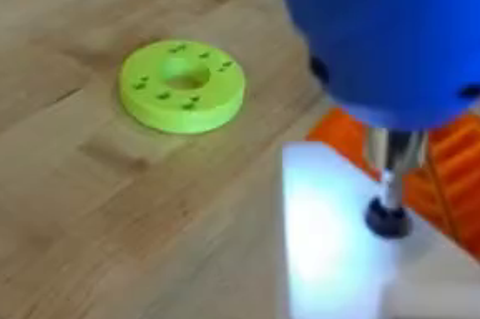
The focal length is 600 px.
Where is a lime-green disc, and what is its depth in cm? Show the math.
Position in the image: (180, 75)
Edge pixels: (118, 86), (244, 86)
Apparent size = 244 - 118 = 126 px
Real size ≈ 8.9 cm
Depth = focal length × real size / apparent size = 600 × 8.9 / 126 = 42.4 cm
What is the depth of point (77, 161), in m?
0.384
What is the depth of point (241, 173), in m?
0.394
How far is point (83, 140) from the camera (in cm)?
39.9
